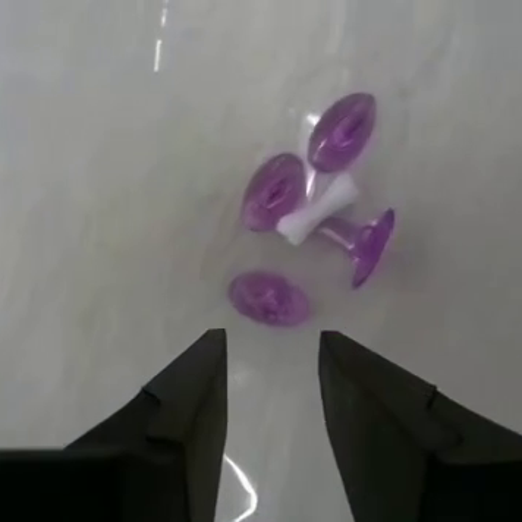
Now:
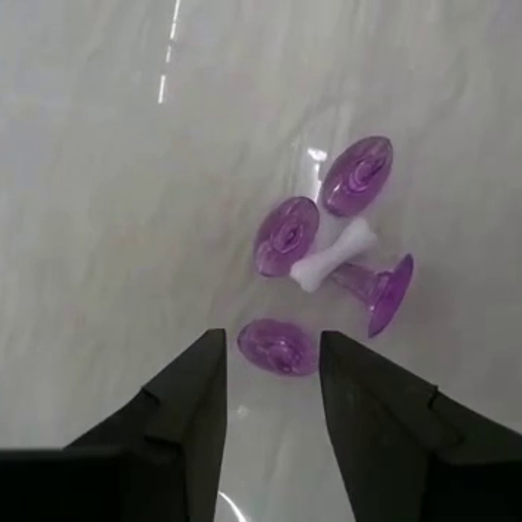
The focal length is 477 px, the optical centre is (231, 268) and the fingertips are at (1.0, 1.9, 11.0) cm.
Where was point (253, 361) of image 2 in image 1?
[244, 312]
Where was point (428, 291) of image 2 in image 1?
[410, 243]
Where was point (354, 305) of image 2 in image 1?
[338, 257]
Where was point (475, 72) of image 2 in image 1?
[461, 29]
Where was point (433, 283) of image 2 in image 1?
[414, 236]
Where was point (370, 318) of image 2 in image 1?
[354, 270]
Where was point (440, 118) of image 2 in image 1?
[427, 75]
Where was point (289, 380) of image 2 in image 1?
[278, 331]
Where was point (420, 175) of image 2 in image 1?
[406, 131]
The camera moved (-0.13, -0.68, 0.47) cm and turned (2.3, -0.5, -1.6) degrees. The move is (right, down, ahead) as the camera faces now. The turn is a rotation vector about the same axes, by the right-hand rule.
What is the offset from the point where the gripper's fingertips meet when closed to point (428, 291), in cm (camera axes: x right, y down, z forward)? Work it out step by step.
Same point in image 1: (410, 243)
Lens distortion: small
Corrected for the turn = (410, 243) rotated by (-2.3, 0.5, 1.6) degrees = (415, 267)
Parallax in y = 267 - 291 = -24 px
Pixels from centre = 267 - 268 = -1 px
Depth = (focal length * move down - pixels from centre * move ahead) / parallax = (477 * (-0.68) - (-1) * 0.47) / (-24) = (-324.36 - (-0.47)) / (-24) = -323.89 / (-24) = 13.5 cm
Right of the camera = (x - centre x) * depth / focal length = (428 - 231) * 13.5 / 477 = 5.6 cm
Down from the camera = (y - centre y) * depth / focal length = (291 - 268) * 13.5 / 477 = 0.7 cm
Offset = (right, down, depth) - fingertips = (5.6, 0.7, 13.5) - (1.0, 1.9, 11.0) = (4.6, -1.2, 2.5) cm
If I closed now, would that point be between the fingertips? no
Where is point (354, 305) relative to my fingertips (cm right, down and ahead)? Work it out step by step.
Same point in image 1: (338, 257)
Lens distortion: small
Corrected for the turn = (338, 257) rotated by (-2.3, 0.5, 1.6) degrees = (342, 279)
Parallax in y = 279 - 305 = -26 px
Pixels from centre = 279 - 268 = 11 px
Depth = (focal length * move down - pixels from centre * move ahead) / parallax = (477 * (-0.68) - 11 * 0.47) / (-26) = (-324.36 - 5.17) / (-26) = -329.53 / (-26) = 12.7 cm
Right of the camera = (x - centre x) * depth / focal length = (354 - 231) * 12.7 / 477 = 3.3 cm
Down from the camera = (y - centre y) * depth / focal length = (305 - 268) * 12.7 / 477 = 1.0 cm
Offset = (right, down, depth) - fingertips = (3.3, 1.0, 12.7) - (1.0, 1.9, 11.0) = (2.3, -0.9, 1.7) cm
If I closed now, would that point be between the fingertips? no
